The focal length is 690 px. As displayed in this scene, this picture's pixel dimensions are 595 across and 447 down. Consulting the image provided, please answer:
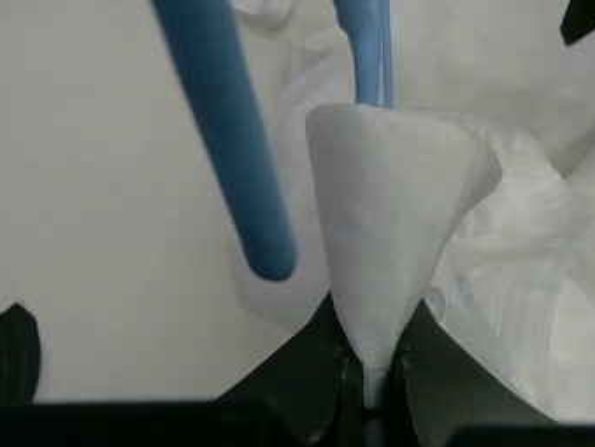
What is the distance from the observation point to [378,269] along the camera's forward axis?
9.6 cm

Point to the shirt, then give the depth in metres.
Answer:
(388,216), 0.095 metres

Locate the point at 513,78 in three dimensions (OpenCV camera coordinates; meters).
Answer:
(0.153, -0.103, 0.469)

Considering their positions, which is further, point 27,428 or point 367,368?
point 367,368

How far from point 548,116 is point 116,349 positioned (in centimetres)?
33.5

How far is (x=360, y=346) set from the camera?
0.099m

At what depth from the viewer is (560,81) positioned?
46.3 centimetres

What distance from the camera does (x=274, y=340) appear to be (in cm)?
45.9

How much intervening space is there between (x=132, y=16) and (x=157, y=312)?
22.9 cm

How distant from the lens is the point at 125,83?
0.523 metres

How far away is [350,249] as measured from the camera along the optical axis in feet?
0.316

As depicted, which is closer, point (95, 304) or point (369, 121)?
point (369, 121)

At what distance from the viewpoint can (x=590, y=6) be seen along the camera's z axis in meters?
0.310

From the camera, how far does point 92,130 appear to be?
518 mm

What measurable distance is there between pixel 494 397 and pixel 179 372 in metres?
0.404

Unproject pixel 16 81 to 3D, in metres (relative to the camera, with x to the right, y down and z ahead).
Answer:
(-0.212, -0.108, 0.539)

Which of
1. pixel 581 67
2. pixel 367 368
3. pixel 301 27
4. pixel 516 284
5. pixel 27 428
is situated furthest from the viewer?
pixel 301 27
